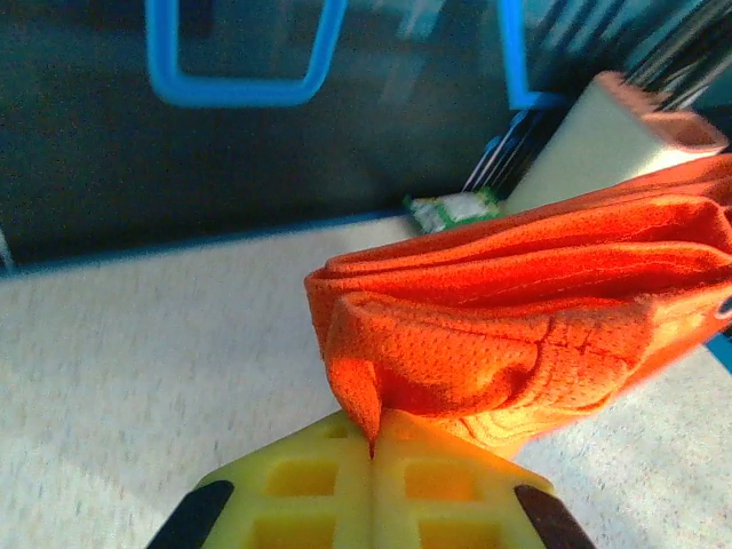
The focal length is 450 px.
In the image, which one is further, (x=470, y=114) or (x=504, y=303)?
(x=470, y=114)

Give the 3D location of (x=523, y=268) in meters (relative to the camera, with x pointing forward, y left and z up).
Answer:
(0.093, -0.033, 0.001)

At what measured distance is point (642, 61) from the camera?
48.4cm

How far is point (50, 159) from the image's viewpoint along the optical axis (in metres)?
0.30

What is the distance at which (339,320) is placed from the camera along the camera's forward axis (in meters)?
0.08

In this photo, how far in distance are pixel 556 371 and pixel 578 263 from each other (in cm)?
2.5

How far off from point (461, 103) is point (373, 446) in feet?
1.48

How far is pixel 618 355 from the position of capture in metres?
0.09

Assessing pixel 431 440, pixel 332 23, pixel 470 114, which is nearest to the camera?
pixel 431 440

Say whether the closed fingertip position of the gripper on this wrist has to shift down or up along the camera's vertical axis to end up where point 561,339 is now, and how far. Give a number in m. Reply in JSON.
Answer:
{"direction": "up", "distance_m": 0.022}

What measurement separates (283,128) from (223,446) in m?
0.26

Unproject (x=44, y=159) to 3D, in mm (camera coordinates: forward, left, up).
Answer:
(303, 221, 79)

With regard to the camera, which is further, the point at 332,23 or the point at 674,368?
the point at 674,368

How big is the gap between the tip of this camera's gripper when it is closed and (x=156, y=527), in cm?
26.2

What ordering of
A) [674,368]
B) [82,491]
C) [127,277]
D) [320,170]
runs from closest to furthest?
[82,491], [127,277], [320,170], [674,368]

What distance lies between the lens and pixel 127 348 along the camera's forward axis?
0.34 m

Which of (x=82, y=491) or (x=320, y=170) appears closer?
(x=82, y=491)

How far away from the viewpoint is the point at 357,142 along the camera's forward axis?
1.430 ft

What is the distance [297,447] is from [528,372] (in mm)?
45

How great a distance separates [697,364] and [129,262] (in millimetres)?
665

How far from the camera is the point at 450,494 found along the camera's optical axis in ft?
0.23

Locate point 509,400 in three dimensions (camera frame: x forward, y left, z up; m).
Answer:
(0.088, -0.028, -0.025)

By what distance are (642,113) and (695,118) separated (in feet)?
0.34

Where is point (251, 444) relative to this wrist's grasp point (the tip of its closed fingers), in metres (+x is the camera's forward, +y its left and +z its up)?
(0.235, 0.086, -0.092)

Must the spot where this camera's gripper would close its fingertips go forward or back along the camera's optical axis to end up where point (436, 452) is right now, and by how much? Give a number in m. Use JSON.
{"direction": "back", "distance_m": 0.021}

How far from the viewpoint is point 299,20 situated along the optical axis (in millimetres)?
311

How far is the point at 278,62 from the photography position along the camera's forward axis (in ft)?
1.08
